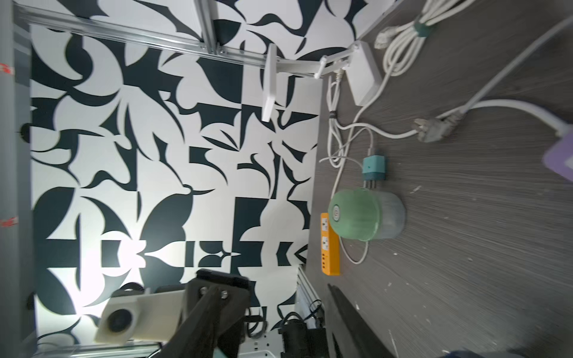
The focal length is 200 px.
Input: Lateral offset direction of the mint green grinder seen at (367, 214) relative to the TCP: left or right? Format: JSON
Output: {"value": "right"}
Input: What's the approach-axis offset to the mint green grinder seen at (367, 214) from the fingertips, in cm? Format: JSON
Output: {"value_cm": 20.8}
